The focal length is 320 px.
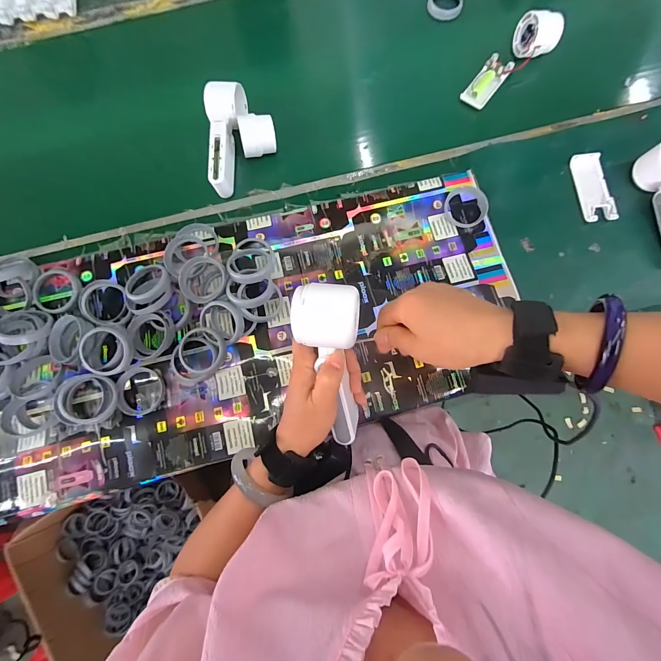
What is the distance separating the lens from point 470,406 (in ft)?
3.633

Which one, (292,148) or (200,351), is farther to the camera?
(292,148)

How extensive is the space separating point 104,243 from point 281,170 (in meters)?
1.177

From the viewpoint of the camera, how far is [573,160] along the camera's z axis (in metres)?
0.474

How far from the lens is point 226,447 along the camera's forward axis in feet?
1.335

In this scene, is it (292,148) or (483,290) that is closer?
(483,290)

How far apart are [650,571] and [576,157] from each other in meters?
0.526

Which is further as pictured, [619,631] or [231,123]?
[231,123]

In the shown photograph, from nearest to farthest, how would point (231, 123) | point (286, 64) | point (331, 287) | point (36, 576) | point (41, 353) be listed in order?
1. point (331, 287)
2. point (41, 353)
3. point (231, 123)
4. point (36, 576)
5. point (286, 64)

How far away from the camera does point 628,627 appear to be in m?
0.154

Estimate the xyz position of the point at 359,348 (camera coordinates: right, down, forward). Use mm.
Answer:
(39, 24, 432)

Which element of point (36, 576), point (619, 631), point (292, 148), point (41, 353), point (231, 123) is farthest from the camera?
point (292, 148)

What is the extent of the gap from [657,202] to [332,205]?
45.5cm

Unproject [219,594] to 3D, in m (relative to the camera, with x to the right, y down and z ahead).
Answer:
(-0.075, 0.179, 0.220)

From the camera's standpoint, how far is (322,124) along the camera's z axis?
1.409 m

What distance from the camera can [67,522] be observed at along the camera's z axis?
3.066ft

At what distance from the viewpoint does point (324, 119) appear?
1394 mm

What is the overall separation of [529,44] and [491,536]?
703mm

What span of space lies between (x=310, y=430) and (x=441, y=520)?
0.129 meters

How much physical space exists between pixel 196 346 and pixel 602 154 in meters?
0.658

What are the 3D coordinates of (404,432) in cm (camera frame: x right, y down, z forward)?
(10.4, 14.2, 44.8)

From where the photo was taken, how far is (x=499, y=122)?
3.076ft

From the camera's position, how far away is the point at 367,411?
0.408 meters
